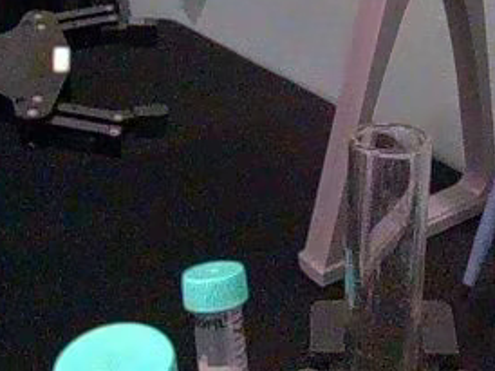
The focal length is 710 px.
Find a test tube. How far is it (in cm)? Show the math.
Position in the image: (391, 158)
Endpoints: (345, 293), (422, 296)
Span in the image = sqrt((422 - 345)^2 + (296 - 293)^2) = 77 px
Physical span: about 1.5 cm
Depth = focal length * physical span / span in the image = 710 * 1.5 / 77 = 13.8 cm
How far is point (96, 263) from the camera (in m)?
0.446
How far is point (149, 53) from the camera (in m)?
0.802
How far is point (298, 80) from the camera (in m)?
0.726
